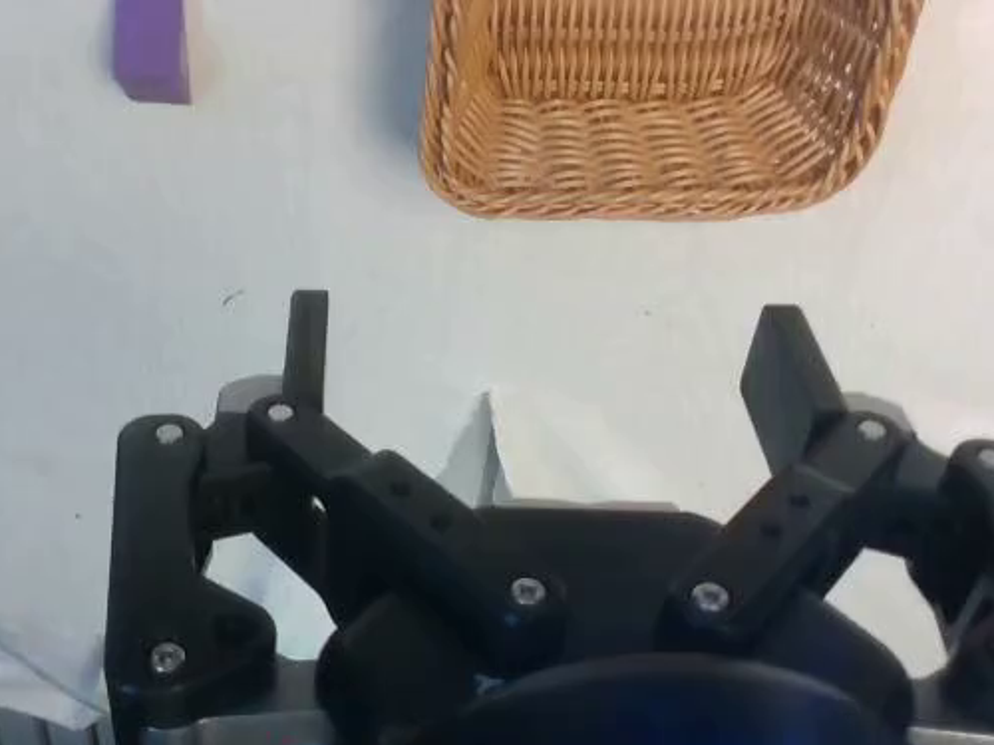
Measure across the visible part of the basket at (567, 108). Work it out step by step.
Real size ≈ 19.0 cm
Edge pixels: (426, 109), (887, 109)
Size in pixels = 887 - 426 = 461 px
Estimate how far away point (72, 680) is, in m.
0.91
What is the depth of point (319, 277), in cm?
64.4
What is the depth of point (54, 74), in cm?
56.5
